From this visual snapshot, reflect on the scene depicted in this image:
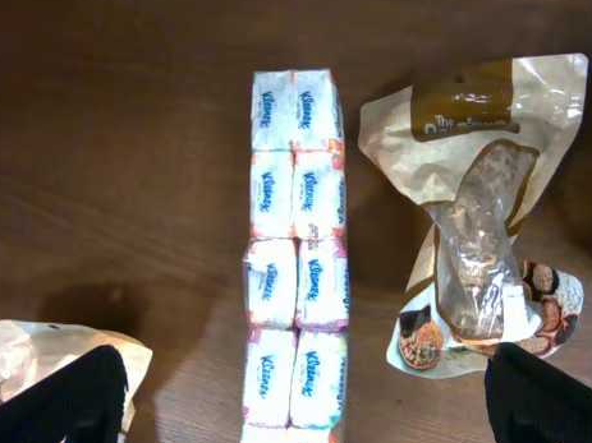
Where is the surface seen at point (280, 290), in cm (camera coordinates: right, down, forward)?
(-0.9, 4.1, 25.0)

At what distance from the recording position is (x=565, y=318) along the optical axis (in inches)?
9.11

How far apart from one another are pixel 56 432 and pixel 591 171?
1.119 feet

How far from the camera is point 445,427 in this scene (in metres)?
0.28

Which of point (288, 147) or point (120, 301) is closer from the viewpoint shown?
point (288, 147)

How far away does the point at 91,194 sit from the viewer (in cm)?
36.4

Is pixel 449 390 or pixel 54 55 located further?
pixel 54 55

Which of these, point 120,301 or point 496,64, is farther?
point 120,301

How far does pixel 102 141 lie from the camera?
1.216 ft

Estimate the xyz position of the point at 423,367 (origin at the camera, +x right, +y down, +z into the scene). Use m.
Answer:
(0.076, 0.086, 0.241)

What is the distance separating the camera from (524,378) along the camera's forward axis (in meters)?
0.08

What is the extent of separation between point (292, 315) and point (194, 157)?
17.2 cm

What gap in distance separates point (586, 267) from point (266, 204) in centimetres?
22.6

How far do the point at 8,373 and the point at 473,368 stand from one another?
327mm

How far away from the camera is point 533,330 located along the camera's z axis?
0.24 metres

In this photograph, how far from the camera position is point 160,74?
0.37 metres

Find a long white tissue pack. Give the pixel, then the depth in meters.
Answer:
(292, 247), 0.252 meters

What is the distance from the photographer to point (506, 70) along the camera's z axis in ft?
0.90
